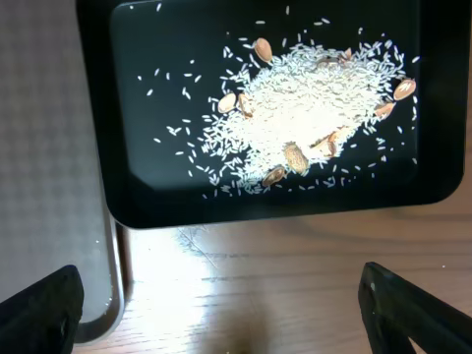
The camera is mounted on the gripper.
the black tray at (140, 39) ahead of fingertips along the gripper's axis - 208 mm
side offset from the gripper to the black tray at (140, 39) - 62 mm to the left
Vertical fingertip aim correction toward the black tray at (140, 39) (wrist cam) - up
